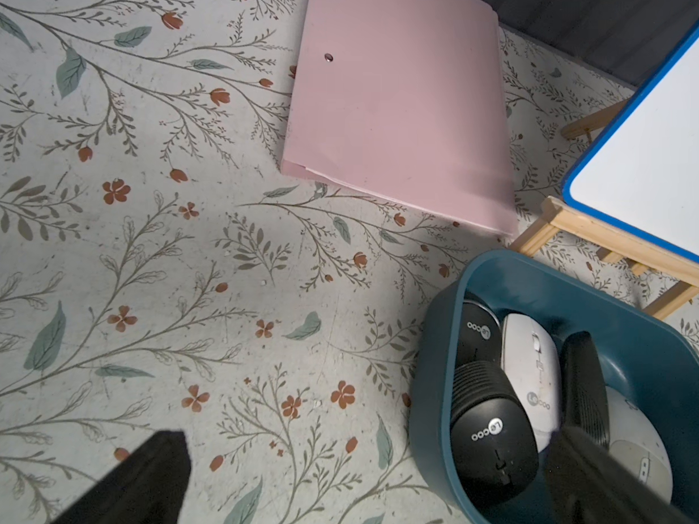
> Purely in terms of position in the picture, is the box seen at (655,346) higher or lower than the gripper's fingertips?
In the picture, the box seen at (655,346) appears higher than the gripper's fingertips.
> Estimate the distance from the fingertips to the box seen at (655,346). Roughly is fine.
Something like 13 inches.
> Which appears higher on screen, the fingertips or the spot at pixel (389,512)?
The fingertips are higher in the picture.
